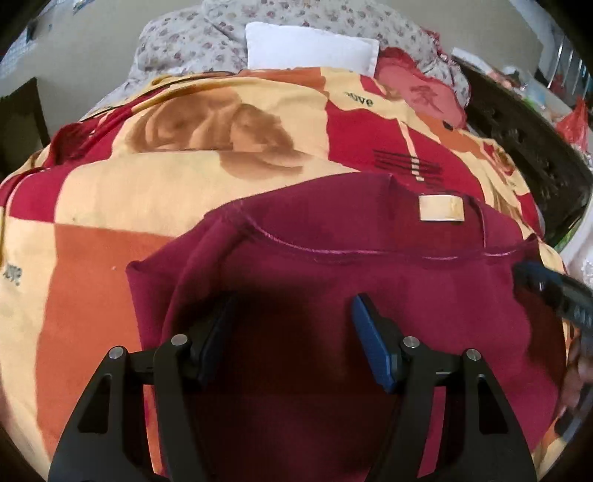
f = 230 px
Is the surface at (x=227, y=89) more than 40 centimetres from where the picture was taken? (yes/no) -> No.
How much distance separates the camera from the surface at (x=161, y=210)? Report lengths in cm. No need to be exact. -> 12
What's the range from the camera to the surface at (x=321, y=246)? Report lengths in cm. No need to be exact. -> 11
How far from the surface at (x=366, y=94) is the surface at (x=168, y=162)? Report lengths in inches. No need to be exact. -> 14
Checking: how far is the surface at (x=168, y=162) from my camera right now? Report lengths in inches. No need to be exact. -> 5
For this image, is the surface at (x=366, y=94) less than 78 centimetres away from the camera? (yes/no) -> Yes.
